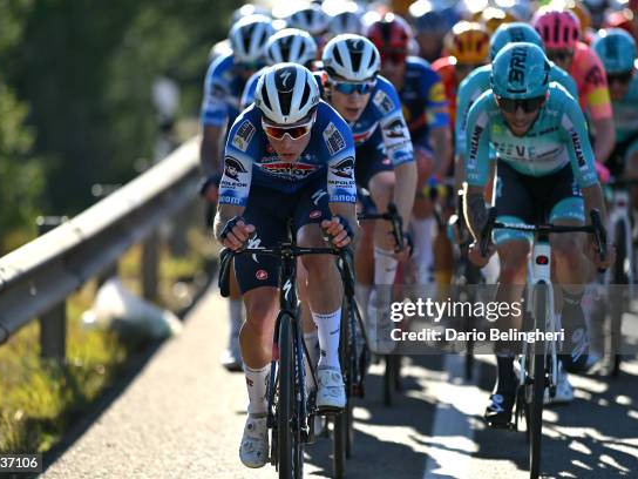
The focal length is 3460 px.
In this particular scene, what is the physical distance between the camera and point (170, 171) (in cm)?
2822

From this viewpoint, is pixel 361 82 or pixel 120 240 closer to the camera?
pixel 361 82

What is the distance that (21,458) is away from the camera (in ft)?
58.4

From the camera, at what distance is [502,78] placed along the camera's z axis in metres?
17.6

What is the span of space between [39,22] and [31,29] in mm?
193

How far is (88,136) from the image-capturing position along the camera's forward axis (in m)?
48.2

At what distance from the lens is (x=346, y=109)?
65.8 ft

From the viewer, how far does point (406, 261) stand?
22.1m

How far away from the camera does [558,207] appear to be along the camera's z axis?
18.9 meters

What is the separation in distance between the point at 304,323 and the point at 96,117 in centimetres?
3097

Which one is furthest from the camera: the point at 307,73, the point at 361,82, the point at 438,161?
the point at 438,161

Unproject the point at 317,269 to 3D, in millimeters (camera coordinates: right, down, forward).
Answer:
(-8, 144, 16656)

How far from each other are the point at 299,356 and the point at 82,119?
106 ft

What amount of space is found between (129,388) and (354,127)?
216 cm

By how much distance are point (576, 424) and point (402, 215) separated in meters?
1.85

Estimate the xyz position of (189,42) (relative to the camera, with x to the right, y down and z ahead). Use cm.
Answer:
(-206, -313, 5506)

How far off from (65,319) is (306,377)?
4.54m

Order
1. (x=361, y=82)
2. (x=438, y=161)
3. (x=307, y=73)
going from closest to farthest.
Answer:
(x=307, y=73) → (x=361, y=82) → (x=438, y=161)

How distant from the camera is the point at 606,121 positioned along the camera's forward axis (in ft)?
69.8

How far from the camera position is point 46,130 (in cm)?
4749

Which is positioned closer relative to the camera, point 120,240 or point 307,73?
point 307,73

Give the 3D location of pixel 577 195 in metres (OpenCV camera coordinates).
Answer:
(1.41, -0.24, 18.92)

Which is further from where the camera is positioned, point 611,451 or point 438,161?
point 438,161
